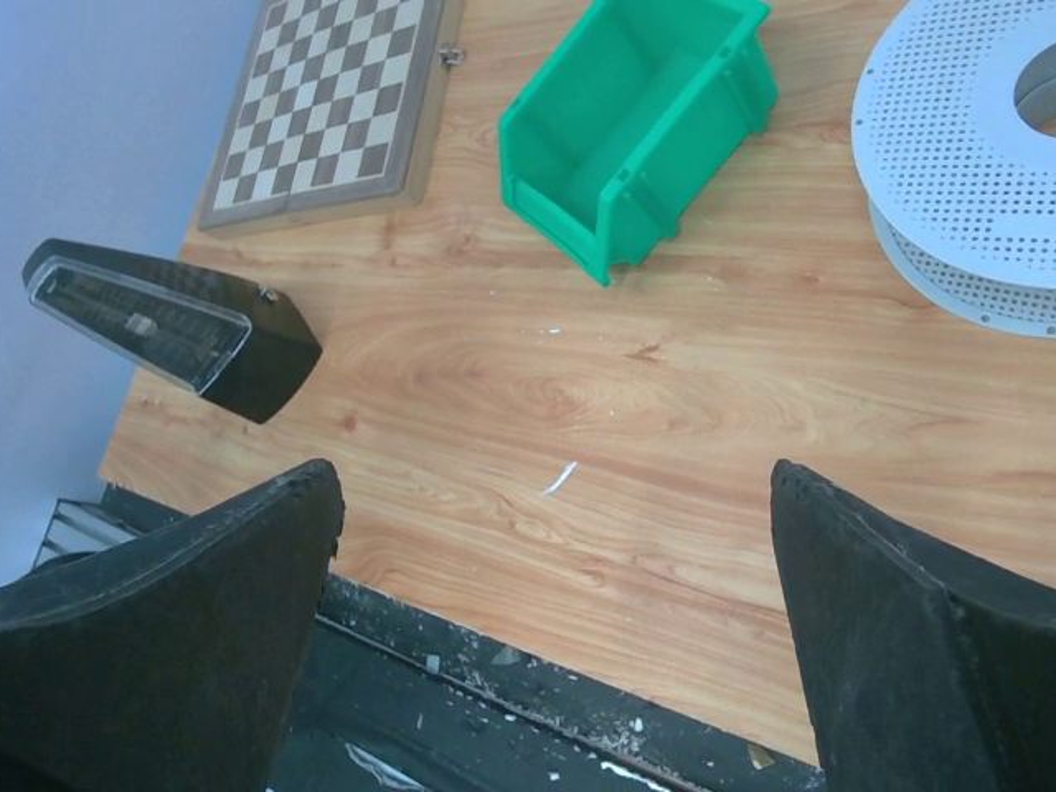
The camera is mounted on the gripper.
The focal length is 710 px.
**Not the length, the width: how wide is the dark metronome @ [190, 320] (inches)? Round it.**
Maybe 3 in.

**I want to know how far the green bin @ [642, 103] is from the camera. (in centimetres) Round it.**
52 cm.

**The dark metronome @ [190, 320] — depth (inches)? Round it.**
Close to 21 in.

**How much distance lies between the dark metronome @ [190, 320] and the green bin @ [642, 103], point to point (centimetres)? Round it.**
roughly 38 cm

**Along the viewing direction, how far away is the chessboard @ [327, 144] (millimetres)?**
It's roughly 654 mm from the lens.

